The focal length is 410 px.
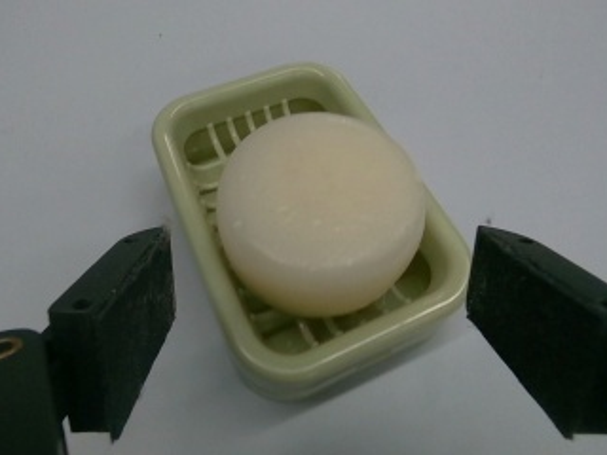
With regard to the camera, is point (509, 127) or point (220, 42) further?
point (220, 42)

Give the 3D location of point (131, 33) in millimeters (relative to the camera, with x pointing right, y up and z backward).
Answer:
(-100, 113, -232)

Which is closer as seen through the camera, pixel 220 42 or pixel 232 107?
pixel 232 107

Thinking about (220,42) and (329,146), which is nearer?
(329,146)

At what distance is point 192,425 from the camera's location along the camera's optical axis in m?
0.138

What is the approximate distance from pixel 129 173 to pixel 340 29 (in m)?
0.146

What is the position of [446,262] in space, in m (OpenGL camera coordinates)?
(0.047, -0.012, -0.140)

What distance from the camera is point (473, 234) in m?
0.179

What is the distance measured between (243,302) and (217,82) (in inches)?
5.07

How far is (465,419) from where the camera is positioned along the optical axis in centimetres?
14.4

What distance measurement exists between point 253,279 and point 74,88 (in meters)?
0.162

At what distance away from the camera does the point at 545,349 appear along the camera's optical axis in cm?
7.7

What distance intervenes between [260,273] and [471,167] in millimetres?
123

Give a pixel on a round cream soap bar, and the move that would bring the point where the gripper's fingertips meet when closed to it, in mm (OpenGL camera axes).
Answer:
(321,209), offset (3, 13, -14)

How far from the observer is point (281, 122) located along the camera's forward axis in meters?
0.149

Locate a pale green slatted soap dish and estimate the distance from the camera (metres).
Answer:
(188, 122), 0.168 metres

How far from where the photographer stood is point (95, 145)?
7.59 inches

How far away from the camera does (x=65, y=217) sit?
0.570 ft

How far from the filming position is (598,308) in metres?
0.067
